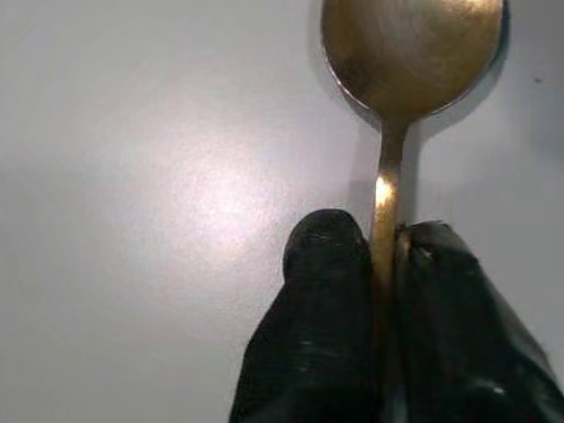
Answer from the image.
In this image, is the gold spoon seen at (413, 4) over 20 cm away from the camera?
Nope
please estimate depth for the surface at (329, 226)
9.3 cm
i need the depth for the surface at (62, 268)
11.3 cm
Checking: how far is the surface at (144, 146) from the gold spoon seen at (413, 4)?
6.4 cm
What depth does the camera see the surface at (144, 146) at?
11.4 cm
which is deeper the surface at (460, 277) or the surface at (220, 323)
The surface at (220, 323)
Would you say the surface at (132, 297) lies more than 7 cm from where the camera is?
Yep
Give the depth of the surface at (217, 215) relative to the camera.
10.9 cm
